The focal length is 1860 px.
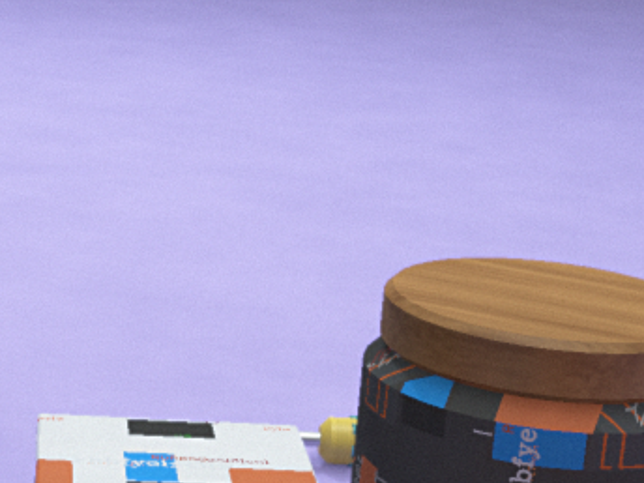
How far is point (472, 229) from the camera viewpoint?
99.3 cm

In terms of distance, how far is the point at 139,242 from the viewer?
0.899 meters

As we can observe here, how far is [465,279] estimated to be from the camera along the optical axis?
478 millimetres

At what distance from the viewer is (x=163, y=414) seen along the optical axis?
653mm

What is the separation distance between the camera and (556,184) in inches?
44.75

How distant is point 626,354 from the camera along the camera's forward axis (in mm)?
432

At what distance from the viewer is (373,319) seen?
2.630 ft
